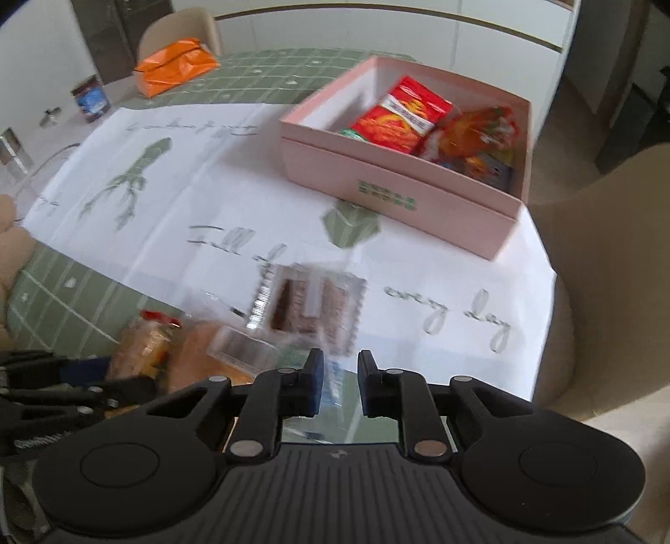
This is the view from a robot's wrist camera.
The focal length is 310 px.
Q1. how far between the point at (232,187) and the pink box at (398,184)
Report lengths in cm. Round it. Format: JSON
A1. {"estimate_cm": 16}

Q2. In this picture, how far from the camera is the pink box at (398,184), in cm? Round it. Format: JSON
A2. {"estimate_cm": 22}

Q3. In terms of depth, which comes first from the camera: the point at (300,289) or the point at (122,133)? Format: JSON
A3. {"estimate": "point at (300,289)"}

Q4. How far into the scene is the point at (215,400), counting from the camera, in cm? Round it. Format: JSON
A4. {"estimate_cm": 7}

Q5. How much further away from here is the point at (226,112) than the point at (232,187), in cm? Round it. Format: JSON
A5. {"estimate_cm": 8}

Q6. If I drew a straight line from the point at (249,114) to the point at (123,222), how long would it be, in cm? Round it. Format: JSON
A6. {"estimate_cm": 21}

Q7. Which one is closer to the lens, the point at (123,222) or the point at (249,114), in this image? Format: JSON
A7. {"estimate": "point at (123,222)"}

